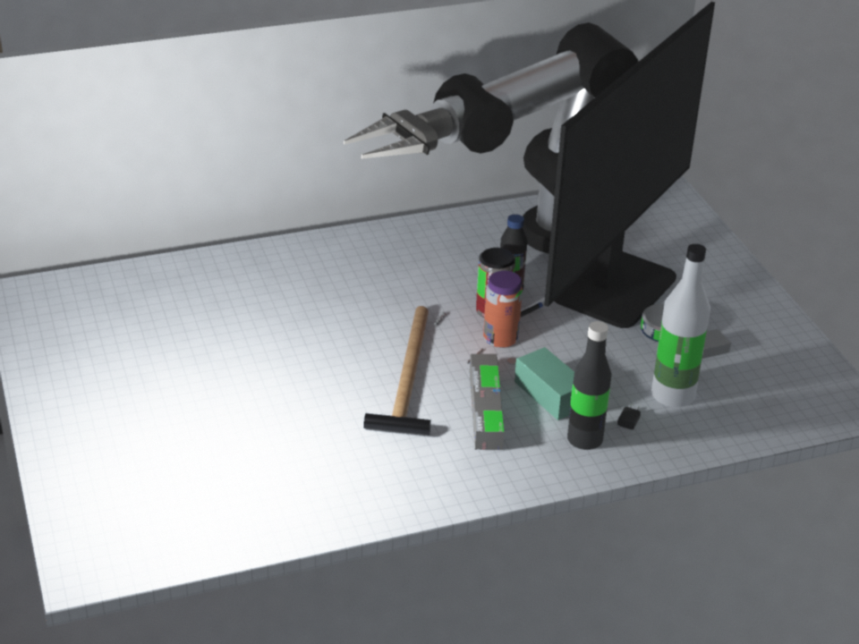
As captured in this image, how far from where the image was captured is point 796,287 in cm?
413.1

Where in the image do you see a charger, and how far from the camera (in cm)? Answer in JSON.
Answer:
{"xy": [629, 418], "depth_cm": 257.7}

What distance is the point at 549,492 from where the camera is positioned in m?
2.45

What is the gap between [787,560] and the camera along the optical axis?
3.30 meters

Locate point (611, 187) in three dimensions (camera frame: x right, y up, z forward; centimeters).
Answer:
(31.9, 23.6, 269.6)

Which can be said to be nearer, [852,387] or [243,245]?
[852,387]

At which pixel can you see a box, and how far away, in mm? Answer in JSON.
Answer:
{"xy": [486, 402], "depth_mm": 2562}

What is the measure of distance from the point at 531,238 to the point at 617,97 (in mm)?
489

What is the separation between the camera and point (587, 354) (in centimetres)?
244.6

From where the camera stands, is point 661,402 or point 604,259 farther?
point 604,259

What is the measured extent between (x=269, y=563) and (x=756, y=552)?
1393 millimetres

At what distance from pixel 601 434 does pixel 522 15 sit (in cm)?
90.5

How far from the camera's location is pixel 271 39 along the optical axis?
2.83 m

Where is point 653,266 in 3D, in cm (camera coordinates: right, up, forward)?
(43.1, 10.8, 295.8)

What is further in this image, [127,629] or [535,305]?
[127,629]

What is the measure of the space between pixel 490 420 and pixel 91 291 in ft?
2.71

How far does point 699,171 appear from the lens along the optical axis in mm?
4606

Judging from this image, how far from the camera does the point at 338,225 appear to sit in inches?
120.27

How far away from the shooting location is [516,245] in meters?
2.82
